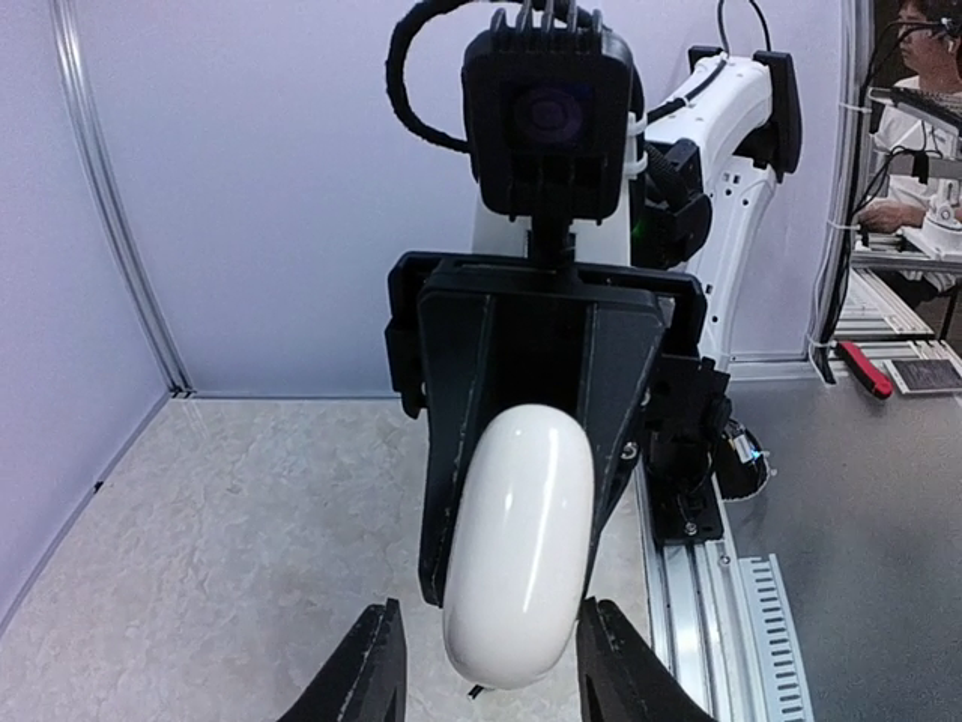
Which gripper-frame move puts the fingers right at the case at (x=519, y=549) (cm)? Right: 0.5 centimetres / up: 2.5 centimetres / back: 0.3 centimetres.
